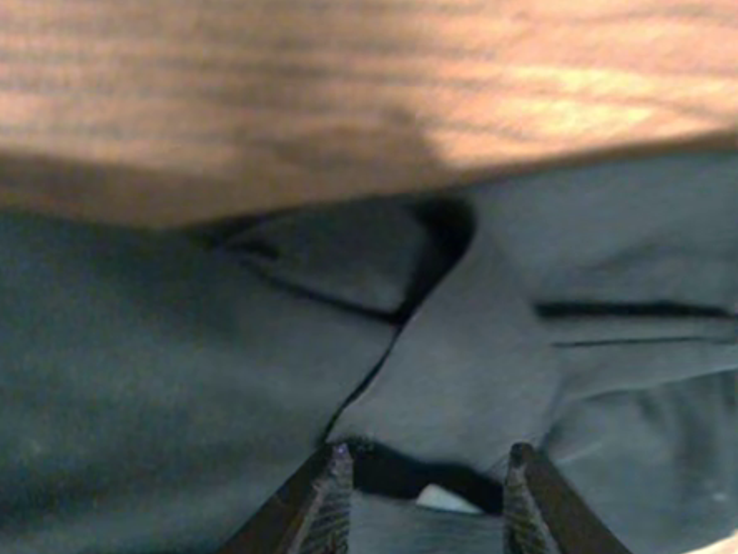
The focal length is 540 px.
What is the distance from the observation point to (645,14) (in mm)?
230

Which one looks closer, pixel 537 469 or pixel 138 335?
pixel 537 469

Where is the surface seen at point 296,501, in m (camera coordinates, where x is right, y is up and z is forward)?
(-0.010, -0.030, 0.073)

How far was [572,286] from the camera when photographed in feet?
0.716

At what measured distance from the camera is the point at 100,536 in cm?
19.8

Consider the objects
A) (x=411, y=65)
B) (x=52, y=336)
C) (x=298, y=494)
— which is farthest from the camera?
(x=411, y=65)

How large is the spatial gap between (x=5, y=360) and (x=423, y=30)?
0.636ft

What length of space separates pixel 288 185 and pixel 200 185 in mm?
32

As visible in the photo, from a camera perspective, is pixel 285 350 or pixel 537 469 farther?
pixel 285 350

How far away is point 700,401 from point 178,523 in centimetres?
21.8

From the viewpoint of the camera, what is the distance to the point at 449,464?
0.210 m

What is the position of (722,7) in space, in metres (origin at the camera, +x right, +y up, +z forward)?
(0.164, 0.126, 0.235)

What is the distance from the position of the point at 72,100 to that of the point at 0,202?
4.3 centimetres

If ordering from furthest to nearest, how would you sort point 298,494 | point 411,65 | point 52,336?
point 411,65 > point 52,336 > point 298,494

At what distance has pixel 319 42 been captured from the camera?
0.690ft

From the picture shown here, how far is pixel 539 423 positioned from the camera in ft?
0.687

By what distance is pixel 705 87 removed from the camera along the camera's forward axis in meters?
0.235

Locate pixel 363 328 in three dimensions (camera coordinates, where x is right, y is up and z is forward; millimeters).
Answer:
(-2, -19, 203)

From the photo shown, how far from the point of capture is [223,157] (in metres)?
0.207

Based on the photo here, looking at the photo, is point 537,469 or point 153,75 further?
point 153,75

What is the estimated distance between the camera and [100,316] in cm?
19.5

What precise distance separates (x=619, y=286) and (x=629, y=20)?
11.9cm

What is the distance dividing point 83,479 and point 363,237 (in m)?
0.131
